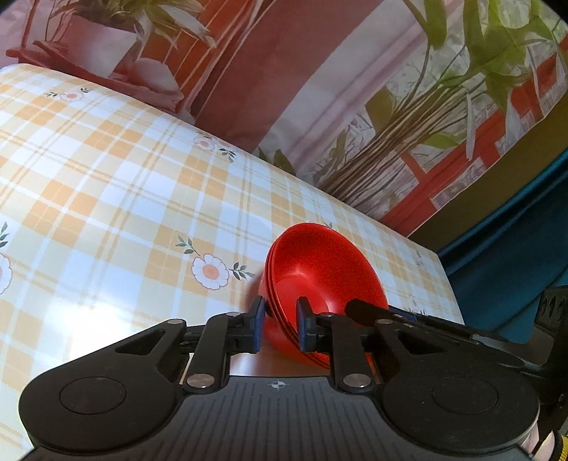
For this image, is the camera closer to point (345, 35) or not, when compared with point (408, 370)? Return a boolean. False
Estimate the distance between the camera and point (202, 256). 0.198 metres.
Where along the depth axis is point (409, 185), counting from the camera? 0.439 metres.
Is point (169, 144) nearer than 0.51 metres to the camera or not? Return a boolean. True
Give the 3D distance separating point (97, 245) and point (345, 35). 0.357 metres.
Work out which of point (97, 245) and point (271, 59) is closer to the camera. Point (97, 245).
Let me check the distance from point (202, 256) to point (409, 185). 0.393 metres.
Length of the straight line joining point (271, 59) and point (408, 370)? 0.361 metres.
